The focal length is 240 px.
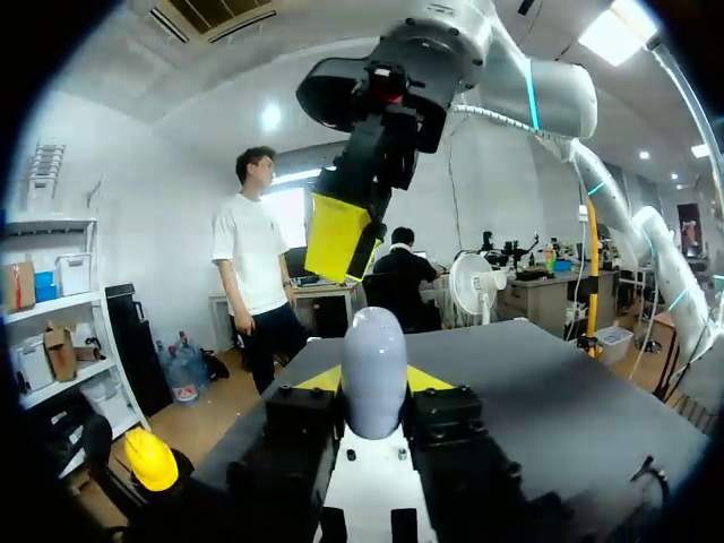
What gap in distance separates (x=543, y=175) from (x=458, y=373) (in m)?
3.239

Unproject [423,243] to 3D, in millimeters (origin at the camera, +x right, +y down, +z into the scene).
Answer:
(610, -397, 2800)

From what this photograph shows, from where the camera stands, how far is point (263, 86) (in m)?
1.521

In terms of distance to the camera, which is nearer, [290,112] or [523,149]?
[290,112]

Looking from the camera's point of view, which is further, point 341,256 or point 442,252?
point 442,252

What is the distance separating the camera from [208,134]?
75.34 inches

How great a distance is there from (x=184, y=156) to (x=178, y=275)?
138.0cm

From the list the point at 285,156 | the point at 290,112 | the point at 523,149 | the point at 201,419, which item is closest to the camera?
the point at 201,419

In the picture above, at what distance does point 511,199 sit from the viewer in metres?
2.501

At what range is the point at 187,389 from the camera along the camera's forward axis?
1.270 metres

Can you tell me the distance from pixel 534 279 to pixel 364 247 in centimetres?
169.6

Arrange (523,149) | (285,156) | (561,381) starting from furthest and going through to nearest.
(285,156), (523,149), (561,381)

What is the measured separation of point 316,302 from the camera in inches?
93.15

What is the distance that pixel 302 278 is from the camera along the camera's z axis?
2.511 m

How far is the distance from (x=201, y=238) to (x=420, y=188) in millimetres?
2719

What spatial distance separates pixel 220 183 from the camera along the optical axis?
252.2 cm

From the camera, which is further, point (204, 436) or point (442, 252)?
point (442, 252)

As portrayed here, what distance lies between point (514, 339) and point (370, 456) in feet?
1.520

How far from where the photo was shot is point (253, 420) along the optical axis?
0.301 metres

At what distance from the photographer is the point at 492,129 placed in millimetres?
2422

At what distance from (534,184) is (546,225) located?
21.76 inches

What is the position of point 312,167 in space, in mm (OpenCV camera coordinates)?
(-800, -1453, 2875)

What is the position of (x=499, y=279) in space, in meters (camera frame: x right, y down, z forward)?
(0.607, 0.015, 1.028)
